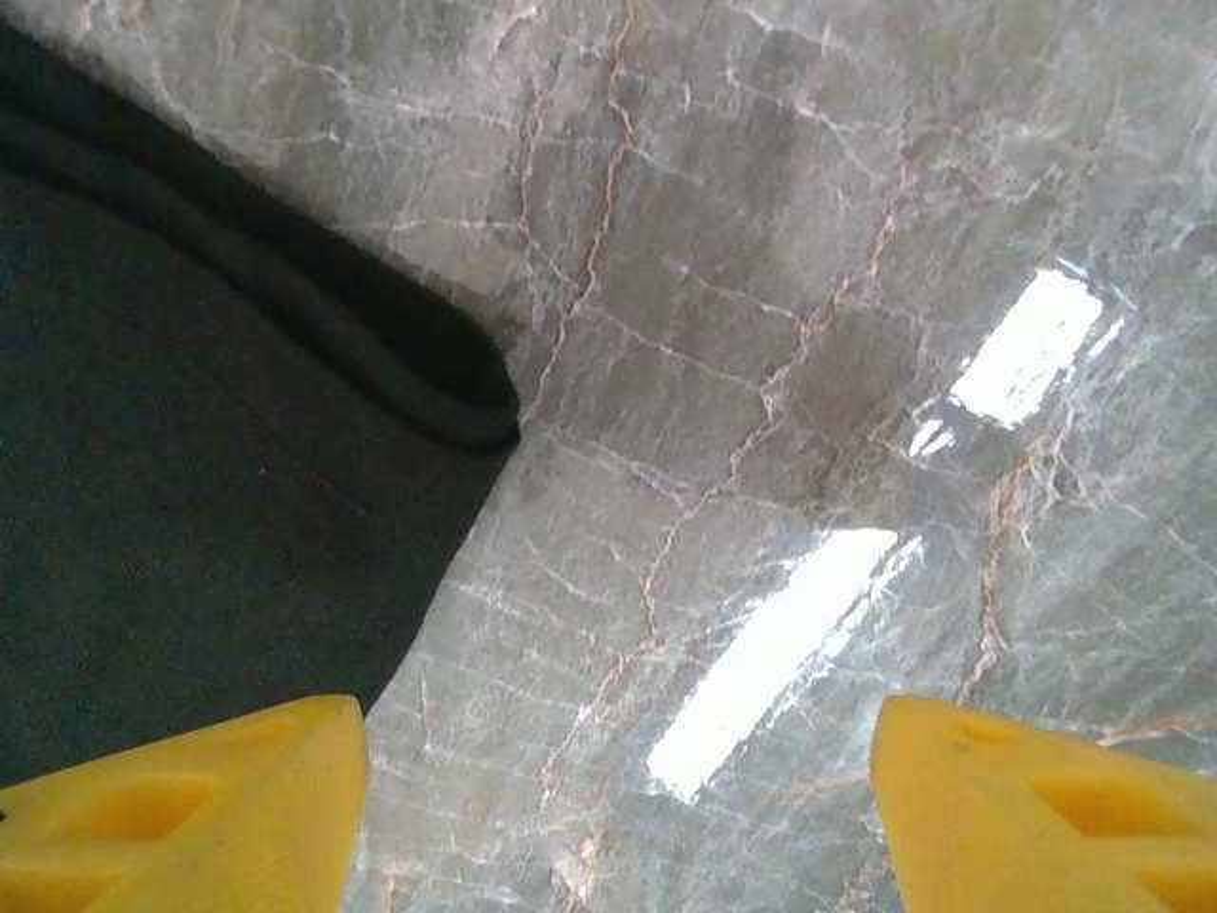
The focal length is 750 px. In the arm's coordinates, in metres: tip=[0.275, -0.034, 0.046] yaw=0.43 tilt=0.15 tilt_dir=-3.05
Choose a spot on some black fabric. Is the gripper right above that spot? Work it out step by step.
Black fabric: pixel (259, 436)
Spot straight below the gripper: (645, 586)
Gap right in the image ≈ -0.058 m
Gap up in the image ≈ 0.027 m
Image right, in the arm's axes = (cos(yaw), sin(yaw)) = (cos(0.43), sin(0.43)) = (0.909, 0.417)
Image up, in the arm's axes = (-sin(yaw), cos(yaw)) = (-0.417, 0.909)
Move = gap right × image right + gap up × image up = -0.058 × (0.909, 0.417) + 0.027 × (-0.417, 0.909) = (-0.064, 0.000) m
Goal = tip + move = (0.275, -0.034) + (-0.064, 0.000) = (0.211, -0.034) m
Distance to move = √((-0.064)² + 0.000²) = 0.064 m
Lined up (within 0.02 m)? 0.064 ≥ 0.02, so no
